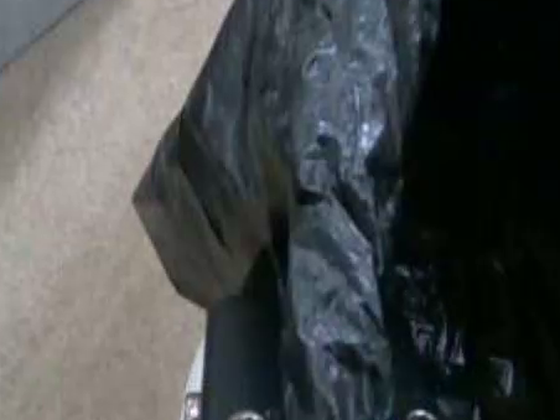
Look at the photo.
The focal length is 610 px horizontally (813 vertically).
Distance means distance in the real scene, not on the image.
(1) Quick check: how far is the point at (24, 242) from the point at (130, 288)?
Solution: 0.101 m
(2) what's the real distance the point at (118, 66) to the point at (124, 364)
Solution: 0.250 m
(3) Which is the far one, the point at (118, 66) or the point at (62, 328)?
Solution: The point at (118, 66)
(4) If I'm looking through this camera, how far away is the point at (124, 364)?
Solution: 0.462 m
(5) Checking: how far is the point at (40, 307) from my camera right now?
Solution: 0.478 m
(6) Tell me if the point at (130, 288) is beyond 0.25 m from the camera. Return a boolean.
Solution: True
(7) i need the depth for the point at (155, 320)
Solution: 0.483 m
(8) Tell me how far into the scene the point at (24, 242) sits, measured from the camera.
Solution: 0.505 m
